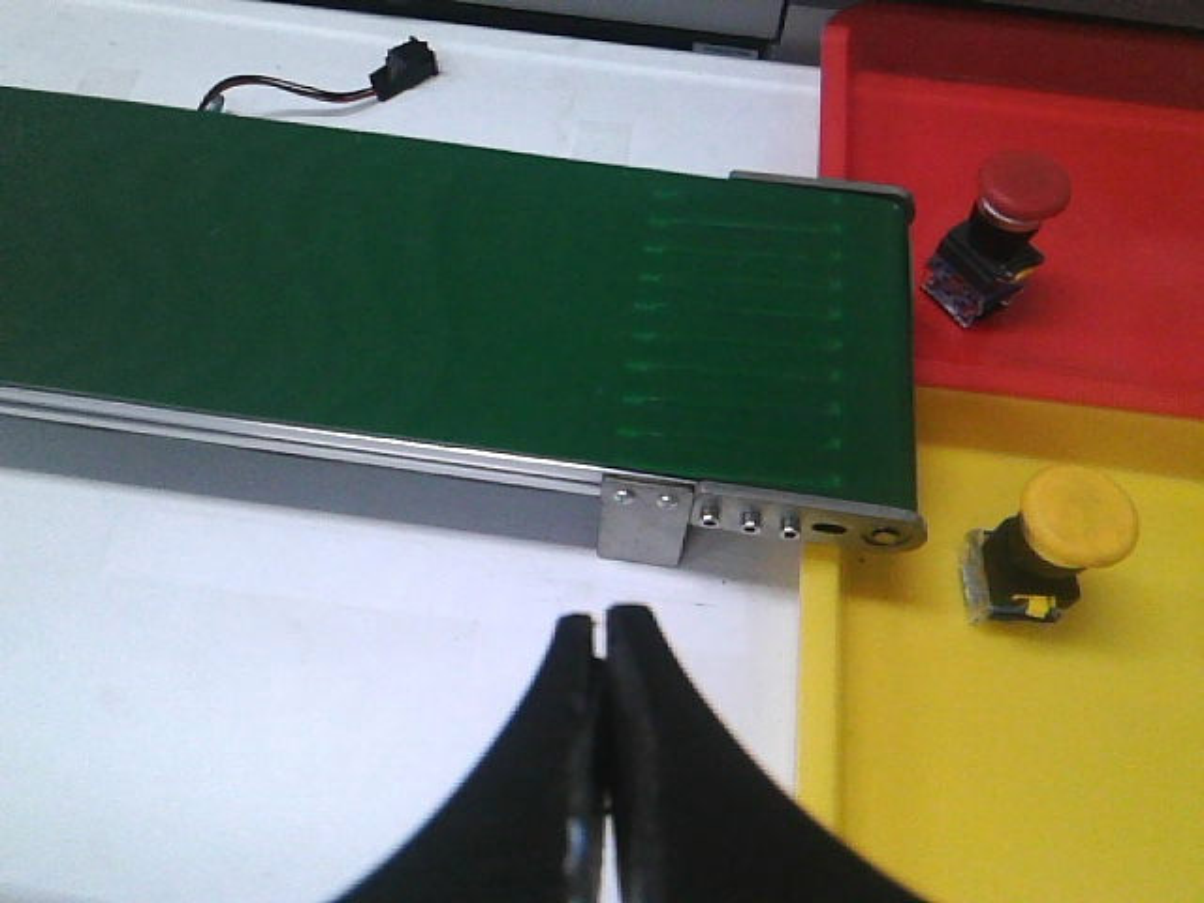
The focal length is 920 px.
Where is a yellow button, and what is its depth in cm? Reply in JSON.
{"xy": [1071, 525], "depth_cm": 30.9}
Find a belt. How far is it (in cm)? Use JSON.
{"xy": [452, 300], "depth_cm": 36.3}
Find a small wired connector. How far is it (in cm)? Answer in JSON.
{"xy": [399, 66], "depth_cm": 52.0}
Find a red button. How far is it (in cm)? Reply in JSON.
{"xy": [1018, 196], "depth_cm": 38.3}
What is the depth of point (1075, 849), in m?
0.32
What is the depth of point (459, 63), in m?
0.55
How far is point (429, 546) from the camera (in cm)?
38.8
